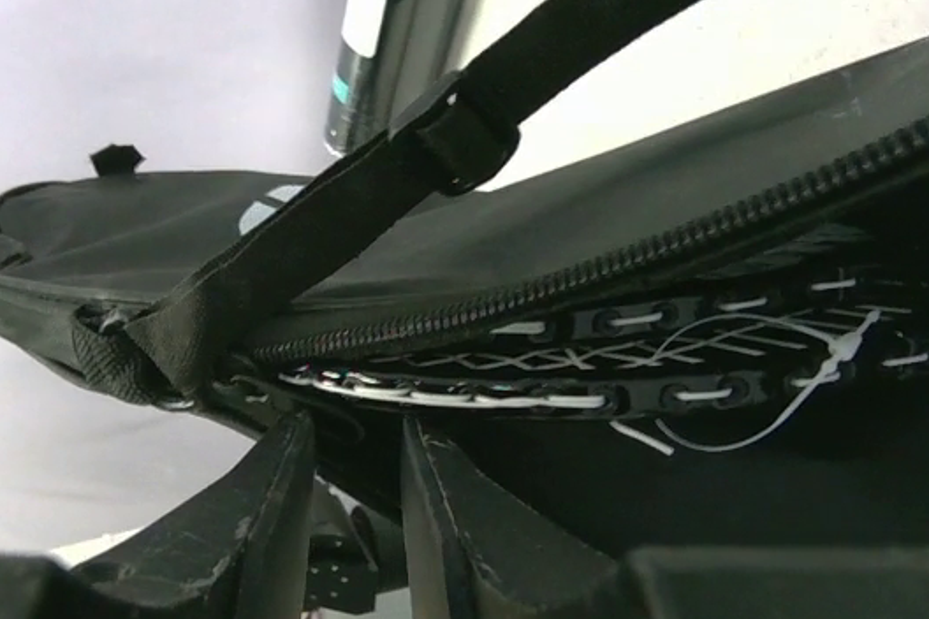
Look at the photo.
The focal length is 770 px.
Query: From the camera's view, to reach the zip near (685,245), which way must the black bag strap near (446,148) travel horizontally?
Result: right
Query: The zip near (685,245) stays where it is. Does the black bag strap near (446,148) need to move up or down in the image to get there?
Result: down
